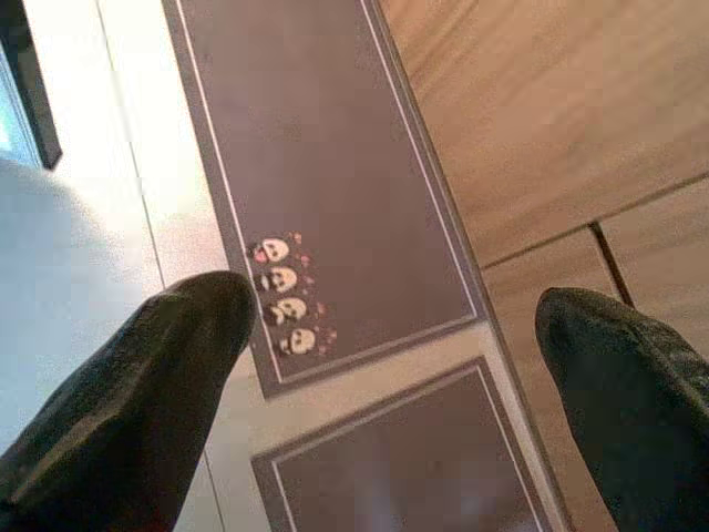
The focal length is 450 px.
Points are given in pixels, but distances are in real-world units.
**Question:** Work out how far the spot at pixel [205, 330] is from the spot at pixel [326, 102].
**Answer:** About 84.4 centimetres

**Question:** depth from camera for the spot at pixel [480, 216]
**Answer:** About 102.5 centimetres

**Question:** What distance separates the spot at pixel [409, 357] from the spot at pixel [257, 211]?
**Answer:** About 36.3 centimetres

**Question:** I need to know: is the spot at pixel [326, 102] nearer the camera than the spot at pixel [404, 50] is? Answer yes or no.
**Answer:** Yes

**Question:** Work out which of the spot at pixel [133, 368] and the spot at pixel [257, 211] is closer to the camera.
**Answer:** The spot at pixel [133, 368]

